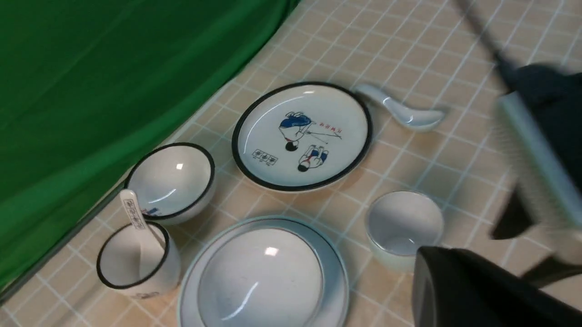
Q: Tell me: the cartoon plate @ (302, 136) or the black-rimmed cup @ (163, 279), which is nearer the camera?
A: Going with the black-rimmed cup.
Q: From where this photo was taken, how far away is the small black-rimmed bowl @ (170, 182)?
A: Close to 52.8 cm.
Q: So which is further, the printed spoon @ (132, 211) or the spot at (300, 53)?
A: I think the spot at (300, 53).
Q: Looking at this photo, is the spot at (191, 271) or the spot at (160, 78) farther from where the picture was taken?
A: The spot at (160, 78), I'd say.
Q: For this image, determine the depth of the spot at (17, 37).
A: The depth is 41.6 cm.
